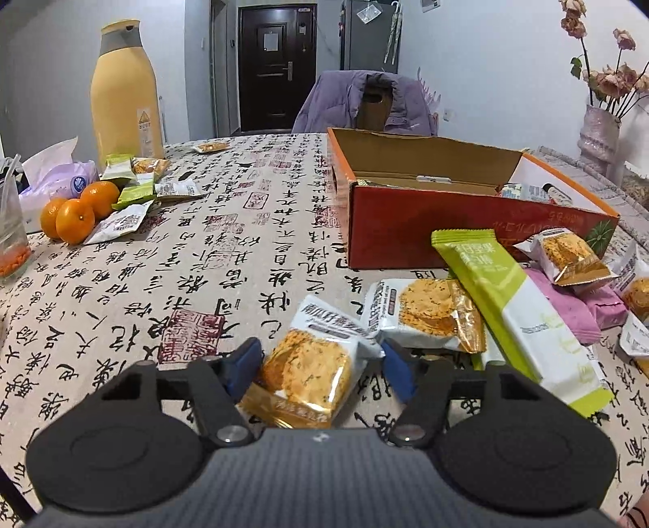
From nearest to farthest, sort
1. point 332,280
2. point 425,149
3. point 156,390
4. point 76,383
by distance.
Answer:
point 156,390 < point 76,383 < point 332,280 < point 425,149

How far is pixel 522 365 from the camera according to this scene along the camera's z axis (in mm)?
121

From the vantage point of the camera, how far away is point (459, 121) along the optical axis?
62.31 inches

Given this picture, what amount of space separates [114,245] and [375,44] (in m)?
3.130

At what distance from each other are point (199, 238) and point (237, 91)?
4.691 meters

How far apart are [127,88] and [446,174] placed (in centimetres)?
55.7

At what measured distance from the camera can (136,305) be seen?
0.194 m

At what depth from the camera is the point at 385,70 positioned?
2.523 m

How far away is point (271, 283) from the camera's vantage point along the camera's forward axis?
0.730 ft

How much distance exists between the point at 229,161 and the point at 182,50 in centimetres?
241.6

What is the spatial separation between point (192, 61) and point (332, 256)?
116.03 inches

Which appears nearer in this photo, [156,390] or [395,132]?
[156,390]

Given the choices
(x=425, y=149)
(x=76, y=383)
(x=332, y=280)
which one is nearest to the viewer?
(x=76, y=383)

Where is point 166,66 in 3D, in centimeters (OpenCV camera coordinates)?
(-134.6, -177.2, 192.0)

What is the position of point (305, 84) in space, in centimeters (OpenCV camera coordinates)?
(-25.7, -282.7, 397.4)

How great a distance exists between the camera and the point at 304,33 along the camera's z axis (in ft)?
11.436

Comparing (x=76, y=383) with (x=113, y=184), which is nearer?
(x=76, y=383)

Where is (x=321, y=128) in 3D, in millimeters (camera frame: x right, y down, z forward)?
(-2, -575, 1135)

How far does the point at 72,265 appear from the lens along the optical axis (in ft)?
0.761

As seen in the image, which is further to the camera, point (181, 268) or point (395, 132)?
point (395, 132)

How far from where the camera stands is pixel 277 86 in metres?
3.939

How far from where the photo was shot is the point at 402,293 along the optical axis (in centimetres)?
18.9

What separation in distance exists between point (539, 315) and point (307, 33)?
4.888 m
